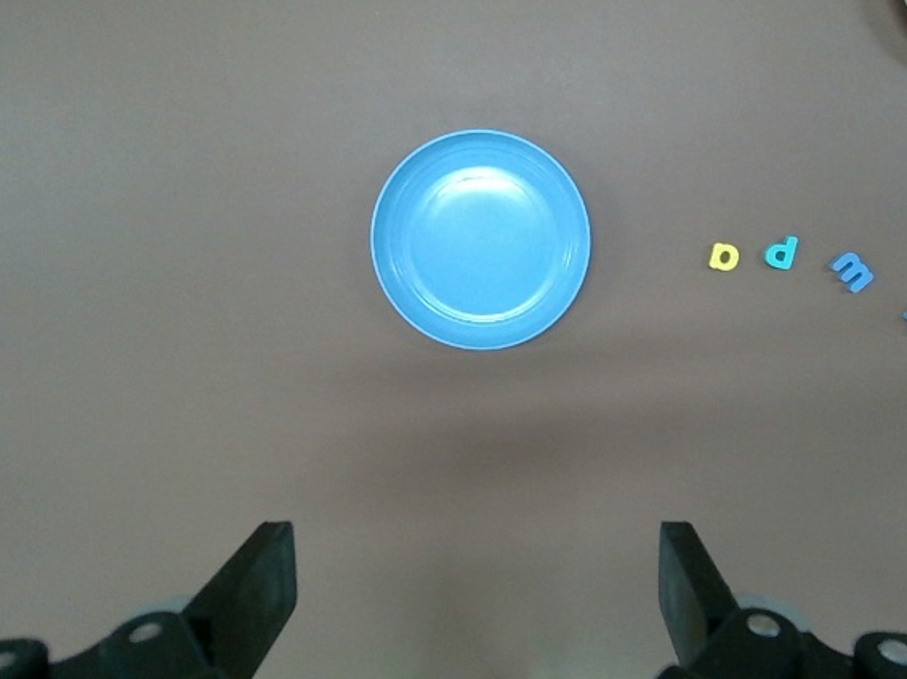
What's the range from the camera to the blue plate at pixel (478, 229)?
Answer: About 57.1cm
which direction should the robot hand go, and how much, to face the blue plate straight on
Answer: 2.7cm to the left, 9.2cm up
